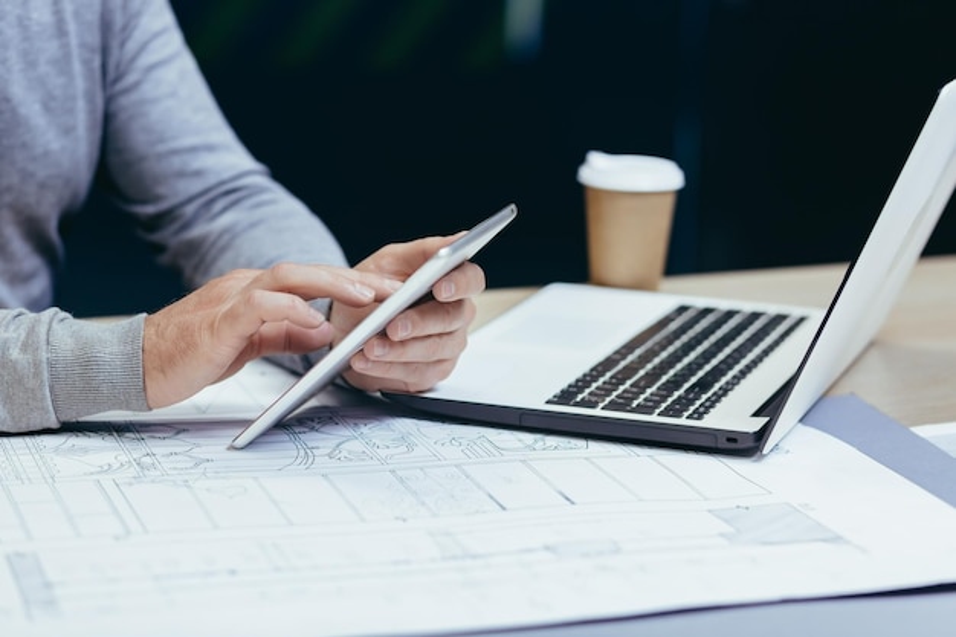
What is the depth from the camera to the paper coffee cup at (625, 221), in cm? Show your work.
Edge pixels: (632, 154), (632, 289)
Actual size across the line of sight ≈ 9.7 cm
Size in pixels = 289 - 154 = 135 px
Focal length ≈ 2210 px
Distance from the camera = focal length × actual size / size in pixels = 2210 × 9.7 / 135 = 158.8 cm
